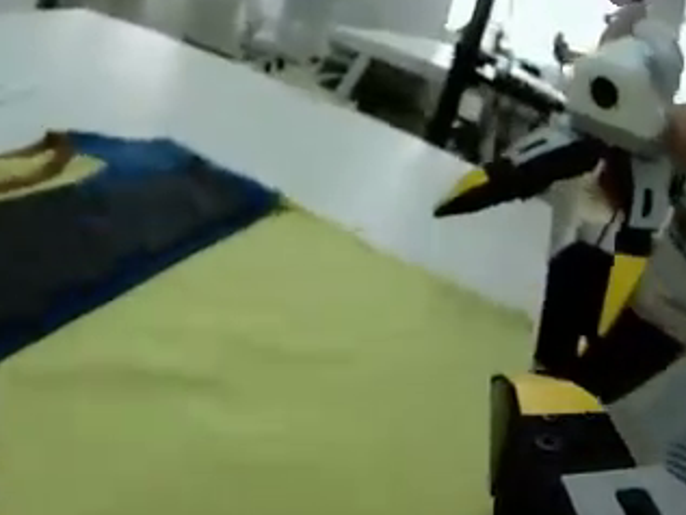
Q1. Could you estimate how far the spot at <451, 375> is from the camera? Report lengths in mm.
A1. 281 mm

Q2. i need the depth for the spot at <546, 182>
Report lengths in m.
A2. 0.314 m

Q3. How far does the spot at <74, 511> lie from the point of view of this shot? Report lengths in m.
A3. 0.137 m

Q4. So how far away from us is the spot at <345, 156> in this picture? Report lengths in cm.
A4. 53.5 cm

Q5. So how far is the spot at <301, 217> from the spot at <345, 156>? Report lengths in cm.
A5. 18.2 cm

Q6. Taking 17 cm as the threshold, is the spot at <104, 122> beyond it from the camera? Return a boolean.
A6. true

